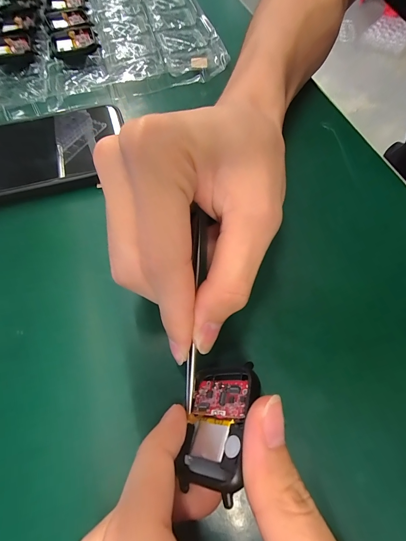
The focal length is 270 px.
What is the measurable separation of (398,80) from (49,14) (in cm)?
175.8

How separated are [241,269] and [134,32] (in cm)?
33.1

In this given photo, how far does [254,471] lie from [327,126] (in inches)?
9.44

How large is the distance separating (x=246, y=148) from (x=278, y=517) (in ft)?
0.439

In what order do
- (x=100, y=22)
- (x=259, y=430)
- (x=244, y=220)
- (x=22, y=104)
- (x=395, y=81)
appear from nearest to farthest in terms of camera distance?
(x=259, y=430) < (x=244, y=220) < (x=22, y=104) < (x=100, y=22) < (x=395, y=81)

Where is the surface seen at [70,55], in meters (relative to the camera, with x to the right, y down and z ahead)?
(-0.129, -0.210, 0.261)

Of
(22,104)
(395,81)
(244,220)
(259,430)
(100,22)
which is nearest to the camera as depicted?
(259,430)

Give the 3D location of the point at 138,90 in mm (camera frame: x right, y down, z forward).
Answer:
(-58, -164, 245)

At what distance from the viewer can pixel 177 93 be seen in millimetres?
253

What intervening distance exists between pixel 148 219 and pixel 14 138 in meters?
0.183

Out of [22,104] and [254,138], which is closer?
[254,138]

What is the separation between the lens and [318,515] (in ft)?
0.282

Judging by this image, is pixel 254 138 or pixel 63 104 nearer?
pixel 254 138

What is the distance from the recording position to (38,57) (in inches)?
10.63

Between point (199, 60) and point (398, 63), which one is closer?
point (199, 60)

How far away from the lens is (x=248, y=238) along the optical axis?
0.117m

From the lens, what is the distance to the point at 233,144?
0.119 metres

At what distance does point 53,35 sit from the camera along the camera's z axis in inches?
10.74

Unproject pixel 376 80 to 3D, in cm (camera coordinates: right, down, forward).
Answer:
(91.8, -101.1, 143.4)

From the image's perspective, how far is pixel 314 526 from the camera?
3.28 inches

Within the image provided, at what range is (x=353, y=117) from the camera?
4.463 feet

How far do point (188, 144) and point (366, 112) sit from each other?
1.649m

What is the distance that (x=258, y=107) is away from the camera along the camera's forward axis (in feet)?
0.491
